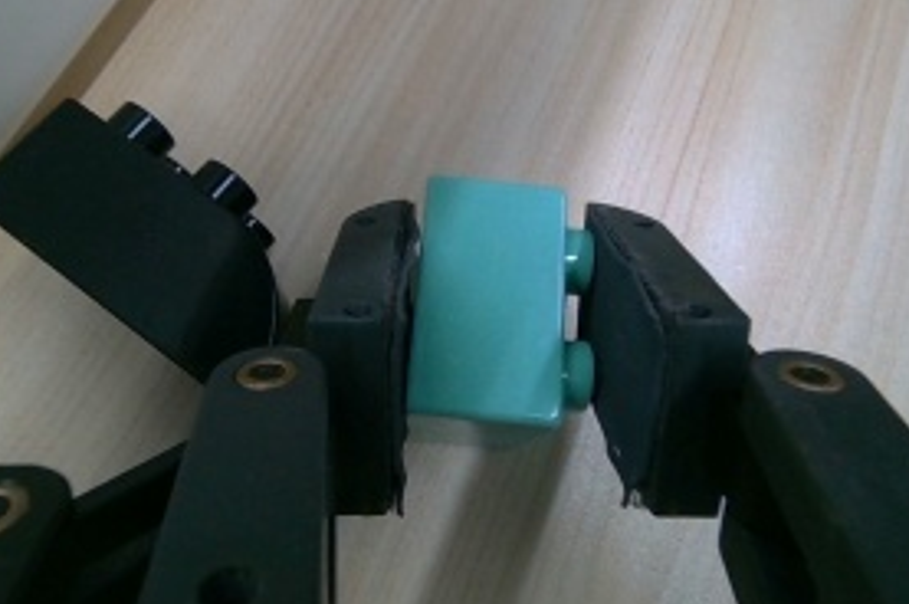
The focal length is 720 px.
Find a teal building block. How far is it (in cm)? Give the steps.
Position in the image: (490, 297)
Edges: (496, 423), (519, 184)
Size in pixels = sqrt((519 - 496)^2 + (423 - 184)^2) = 240 px
Physical size: about 2.9 cm
Distance = focal length * physical size / size in pixels = 720 * 2.9 / 240 = 8.7 cm
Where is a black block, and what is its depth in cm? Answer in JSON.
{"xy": [129, 231], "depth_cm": 9.2}
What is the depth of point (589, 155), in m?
0.134
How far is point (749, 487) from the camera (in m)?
0.064
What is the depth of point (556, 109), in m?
0.138
